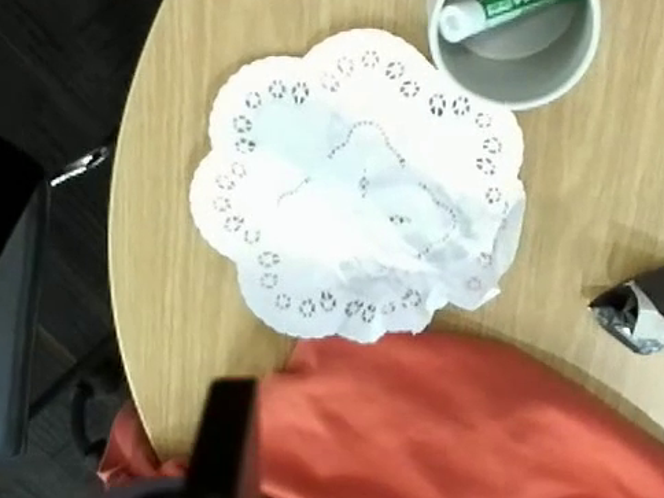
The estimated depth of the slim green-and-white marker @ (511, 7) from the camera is 54.6 centimetres.
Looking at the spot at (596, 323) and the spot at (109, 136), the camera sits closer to the spot at (596, 323).
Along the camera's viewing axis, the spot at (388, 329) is 69.7 centimetres out.
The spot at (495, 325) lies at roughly 71.4 centimetres from the camera.
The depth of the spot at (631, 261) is 68.0 centimetres.
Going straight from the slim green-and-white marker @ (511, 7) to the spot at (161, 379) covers 39.6 centimetres.
